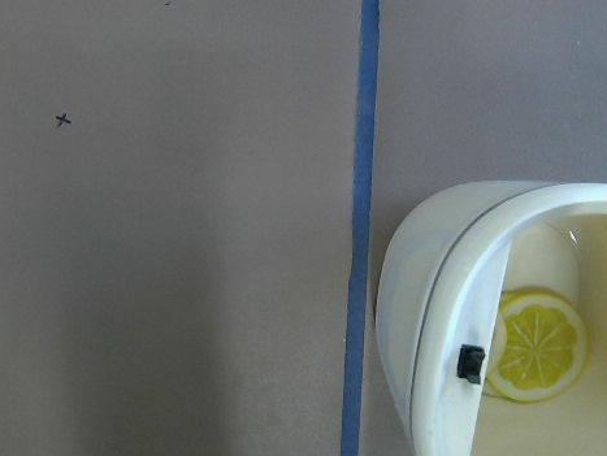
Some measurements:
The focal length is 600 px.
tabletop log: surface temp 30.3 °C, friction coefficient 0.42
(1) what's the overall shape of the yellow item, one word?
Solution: round
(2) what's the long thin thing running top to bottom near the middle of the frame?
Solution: strip of blue tape
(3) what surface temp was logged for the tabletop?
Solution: 30.3 °C
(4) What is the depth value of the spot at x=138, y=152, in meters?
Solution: 0.326 m.
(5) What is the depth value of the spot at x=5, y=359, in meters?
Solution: 0.338 m.
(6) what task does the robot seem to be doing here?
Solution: moving a lemon slice into or out of a white container
